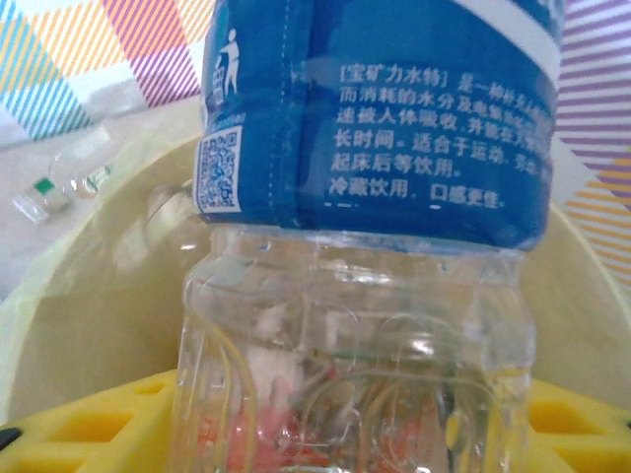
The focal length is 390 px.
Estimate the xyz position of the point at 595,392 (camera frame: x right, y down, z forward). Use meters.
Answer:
(0.142, 0.077, 0.191)

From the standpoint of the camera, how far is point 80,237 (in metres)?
0.17

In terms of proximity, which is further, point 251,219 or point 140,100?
point 140,100

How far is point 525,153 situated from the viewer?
0.06 m

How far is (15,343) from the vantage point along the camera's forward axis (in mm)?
152

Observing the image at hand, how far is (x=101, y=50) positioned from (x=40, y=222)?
0.805ft

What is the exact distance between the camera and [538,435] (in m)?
0.06

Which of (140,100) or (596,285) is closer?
(596,285)

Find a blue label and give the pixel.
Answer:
(375,148)

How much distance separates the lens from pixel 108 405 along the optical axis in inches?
2.74

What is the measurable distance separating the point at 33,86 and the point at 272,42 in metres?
0.61

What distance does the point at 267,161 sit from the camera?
0.06m

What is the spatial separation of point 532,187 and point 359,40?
0.121 feet

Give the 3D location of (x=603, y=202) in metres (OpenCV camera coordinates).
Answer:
(0.203, -0.024, 0.265)

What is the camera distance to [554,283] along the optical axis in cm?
21.2

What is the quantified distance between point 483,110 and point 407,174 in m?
0.02

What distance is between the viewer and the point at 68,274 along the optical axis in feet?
0.56
